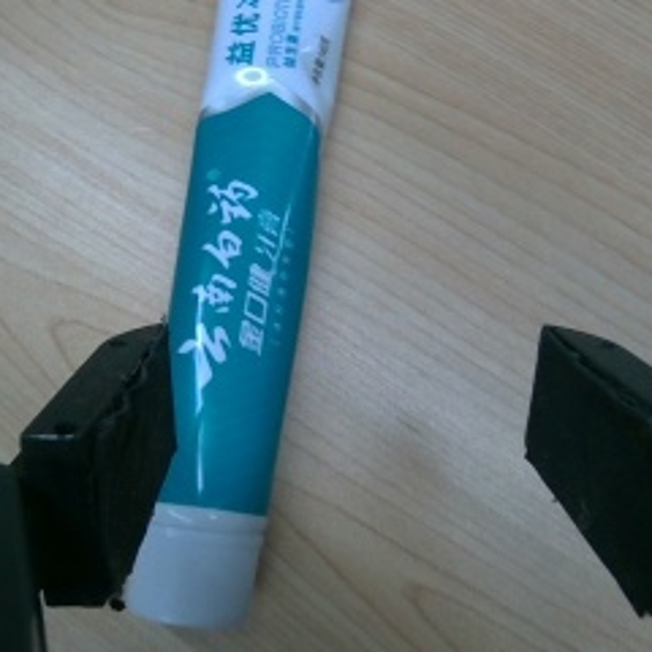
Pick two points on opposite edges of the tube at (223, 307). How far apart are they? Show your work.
Real size ~ 3.2 cm
Opposite edges: (172, 299), (301, 320)
Size in pixels = sqrt((301 - 172)**2 + (320 - 299)**2) = 131 px
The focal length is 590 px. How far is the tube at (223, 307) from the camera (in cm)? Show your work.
Distance from the camera = focal length * real size / size in pixels = 590 * 3.2 / 131 = 14.4 cm
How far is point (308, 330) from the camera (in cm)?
16.2
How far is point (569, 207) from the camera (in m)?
0.171
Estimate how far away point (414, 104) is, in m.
0.180
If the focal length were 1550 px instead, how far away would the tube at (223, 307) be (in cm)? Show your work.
Distance from the camera = focal length * real size / size in pixels = 1550 * 3.2 / 131 = 37.9 cm
